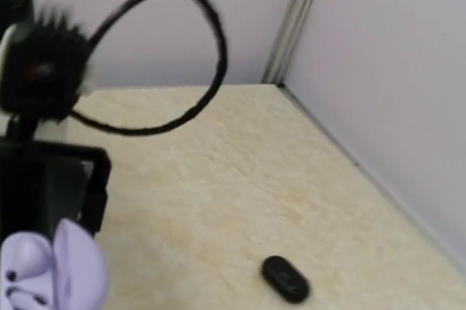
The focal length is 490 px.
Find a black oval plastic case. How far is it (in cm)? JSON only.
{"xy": [289, 283], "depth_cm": 53.7}
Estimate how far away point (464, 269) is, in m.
0.687
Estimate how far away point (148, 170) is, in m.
0.663
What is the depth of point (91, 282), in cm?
16.3
